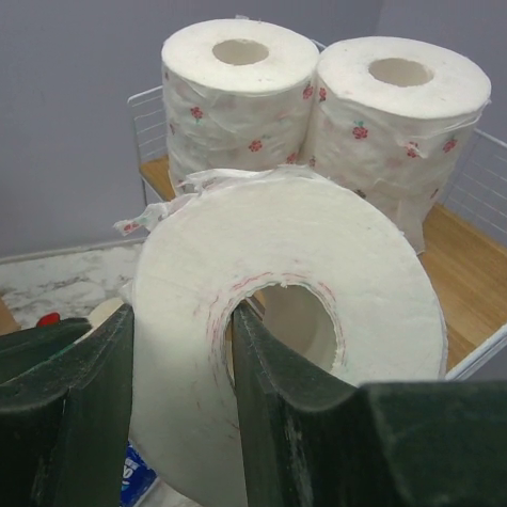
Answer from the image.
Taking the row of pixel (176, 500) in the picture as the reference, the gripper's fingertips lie above it.
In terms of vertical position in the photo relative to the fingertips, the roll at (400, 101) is further up.
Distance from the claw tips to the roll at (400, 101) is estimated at 19.4 cm.
